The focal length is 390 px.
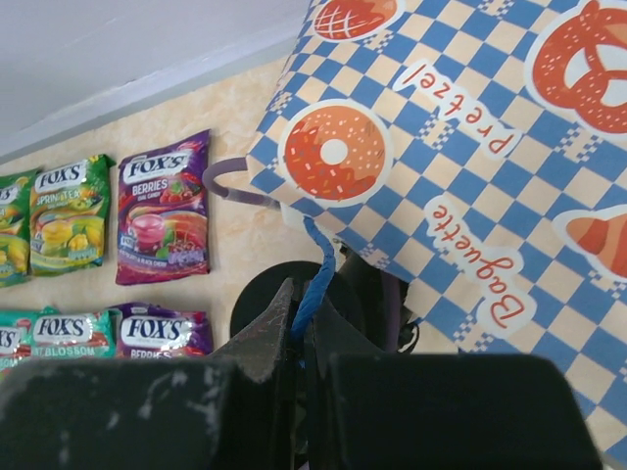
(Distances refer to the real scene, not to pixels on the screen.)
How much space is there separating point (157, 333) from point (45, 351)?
16.7 cm

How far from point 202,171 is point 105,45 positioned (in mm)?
189

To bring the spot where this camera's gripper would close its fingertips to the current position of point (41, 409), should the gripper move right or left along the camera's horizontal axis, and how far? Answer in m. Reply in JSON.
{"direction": "left", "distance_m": 0.018}

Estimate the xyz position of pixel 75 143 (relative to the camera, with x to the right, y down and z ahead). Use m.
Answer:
(-0.332, -0.133, 0.532)

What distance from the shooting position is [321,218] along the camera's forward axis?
7.11 inches

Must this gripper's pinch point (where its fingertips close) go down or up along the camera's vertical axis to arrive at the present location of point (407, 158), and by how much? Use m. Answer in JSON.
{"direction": "up", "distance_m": 0.057}

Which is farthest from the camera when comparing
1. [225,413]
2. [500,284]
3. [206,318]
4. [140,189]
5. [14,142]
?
[14,142]

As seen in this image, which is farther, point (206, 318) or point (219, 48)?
point (219, 48)

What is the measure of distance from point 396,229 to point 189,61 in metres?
0.416

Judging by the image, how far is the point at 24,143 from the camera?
57.8 centimetres

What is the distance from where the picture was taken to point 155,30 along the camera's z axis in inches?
16.58

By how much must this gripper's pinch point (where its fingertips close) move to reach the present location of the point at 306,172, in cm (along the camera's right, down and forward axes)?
(0.0, -5.1, 3.5)

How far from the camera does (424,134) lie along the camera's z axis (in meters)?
0.174

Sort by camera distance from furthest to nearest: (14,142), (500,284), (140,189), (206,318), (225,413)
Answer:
1. (14,142)
2. (140,189)
3. (206,318)
4. (500,284)
5. (225,413)

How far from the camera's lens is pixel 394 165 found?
17.5 cm

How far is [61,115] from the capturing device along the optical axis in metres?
0.545

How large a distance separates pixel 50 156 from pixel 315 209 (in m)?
0.541

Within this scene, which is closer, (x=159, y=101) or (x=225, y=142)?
(x=225, y=142)

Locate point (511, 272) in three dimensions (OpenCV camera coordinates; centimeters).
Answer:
(8.1, 1.4, 15.5)

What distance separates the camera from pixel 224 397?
0.032 metres

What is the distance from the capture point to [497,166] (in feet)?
0.535

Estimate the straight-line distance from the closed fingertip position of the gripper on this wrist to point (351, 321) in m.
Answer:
0.024

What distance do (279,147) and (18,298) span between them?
0.539 metres

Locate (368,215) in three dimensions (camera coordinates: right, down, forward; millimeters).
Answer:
(25, -10, 173)

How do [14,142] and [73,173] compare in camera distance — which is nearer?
[73,173]

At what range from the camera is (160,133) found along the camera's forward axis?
47.4cm

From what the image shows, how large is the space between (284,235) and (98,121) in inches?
13.32
